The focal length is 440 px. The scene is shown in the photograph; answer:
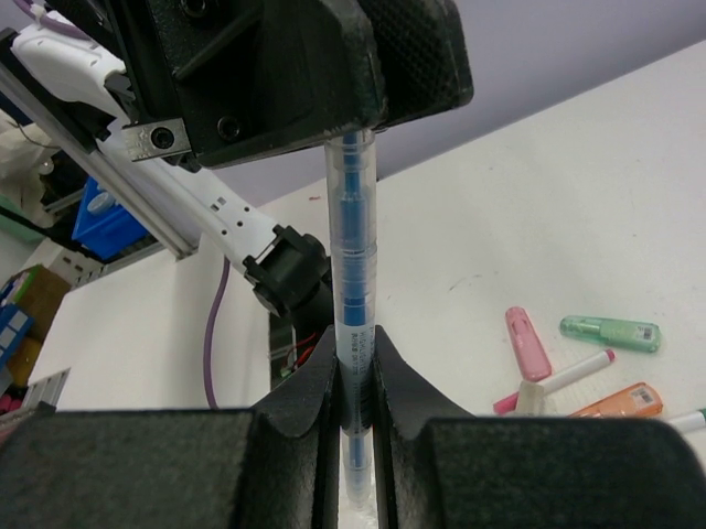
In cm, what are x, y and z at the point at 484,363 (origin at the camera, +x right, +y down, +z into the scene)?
(12.9, 9.6, 45.4)

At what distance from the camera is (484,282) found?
51.6 centimetres

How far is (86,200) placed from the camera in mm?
1081

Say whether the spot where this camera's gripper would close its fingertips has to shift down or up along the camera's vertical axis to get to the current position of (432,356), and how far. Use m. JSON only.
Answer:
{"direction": "down", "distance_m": 0.077}

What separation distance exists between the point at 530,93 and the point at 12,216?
5.984ft

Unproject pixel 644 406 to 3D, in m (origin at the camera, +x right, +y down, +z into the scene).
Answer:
(0.239, 0.114, 0.361)

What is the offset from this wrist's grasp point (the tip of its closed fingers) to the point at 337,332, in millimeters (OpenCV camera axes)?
(-5, -3, -41)

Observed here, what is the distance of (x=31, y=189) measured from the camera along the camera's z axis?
1306mm

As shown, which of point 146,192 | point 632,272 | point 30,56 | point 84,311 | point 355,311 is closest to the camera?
point 355,311

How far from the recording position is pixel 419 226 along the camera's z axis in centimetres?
61.7

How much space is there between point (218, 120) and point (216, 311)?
58.5cm

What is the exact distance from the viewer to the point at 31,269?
88.06 inches

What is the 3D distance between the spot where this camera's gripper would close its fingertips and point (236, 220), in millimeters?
340

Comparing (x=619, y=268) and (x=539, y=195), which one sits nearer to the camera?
(x=619, y=268)

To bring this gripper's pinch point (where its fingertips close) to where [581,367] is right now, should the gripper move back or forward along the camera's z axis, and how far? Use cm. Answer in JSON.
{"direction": "forward", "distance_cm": 25.5}

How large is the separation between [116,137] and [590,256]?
51.1 centimetres

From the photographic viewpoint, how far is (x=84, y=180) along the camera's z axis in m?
1.32

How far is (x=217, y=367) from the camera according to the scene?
1.946 ft

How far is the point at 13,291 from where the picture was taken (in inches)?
84.47

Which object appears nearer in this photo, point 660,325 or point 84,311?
point 660,325

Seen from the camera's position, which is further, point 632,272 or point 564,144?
point 564,144

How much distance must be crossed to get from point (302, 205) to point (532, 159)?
1.211ft

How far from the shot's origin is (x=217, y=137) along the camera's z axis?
0.11m

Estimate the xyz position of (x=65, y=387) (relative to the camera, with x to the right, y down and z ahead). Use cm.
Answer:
(-48.2, 18.9, 69.8)

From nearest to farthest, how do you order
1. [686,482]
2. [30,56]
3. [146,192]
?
[686,482] < [30,56] < [146,192]

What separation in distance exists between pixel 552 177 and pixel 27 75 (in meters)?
0.58

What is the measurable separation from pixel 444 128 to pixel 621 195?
0.31 metres
